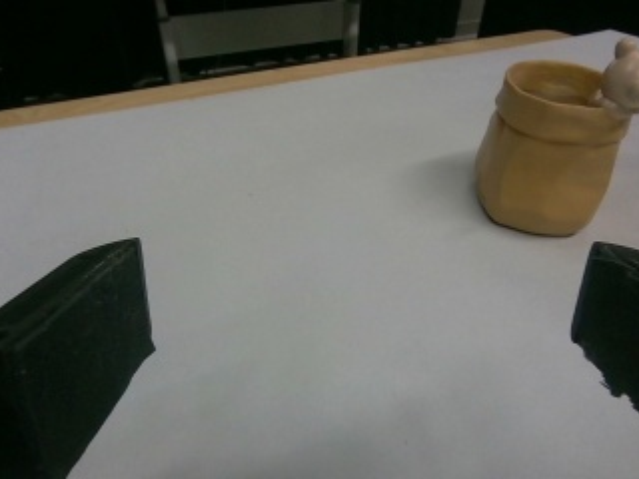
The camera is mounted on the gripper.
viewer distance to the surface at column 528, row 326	210 millimetres
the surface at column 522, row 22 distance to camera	1155 millimetres
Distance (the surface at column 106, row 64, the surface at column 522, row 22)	1331 millimetres
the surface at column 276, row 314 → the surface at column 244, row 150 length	166 millimetres
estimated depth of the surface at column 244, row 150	337 millimetres
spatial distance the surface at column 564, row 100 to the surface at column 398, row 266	156 millimetres
